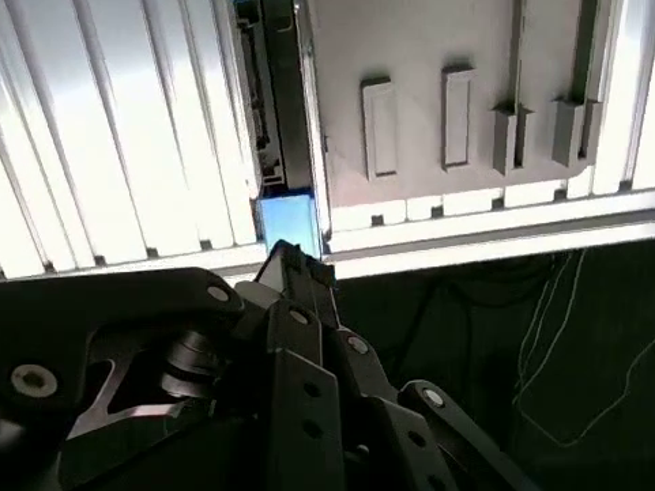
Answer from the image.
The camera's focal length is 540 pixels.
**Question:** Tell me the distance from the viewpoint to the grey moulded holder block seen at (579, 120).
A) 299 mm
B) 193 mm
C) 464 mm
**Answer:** A

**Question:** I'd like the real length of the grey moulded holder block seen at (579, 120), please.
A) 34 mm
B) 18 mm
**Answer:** A

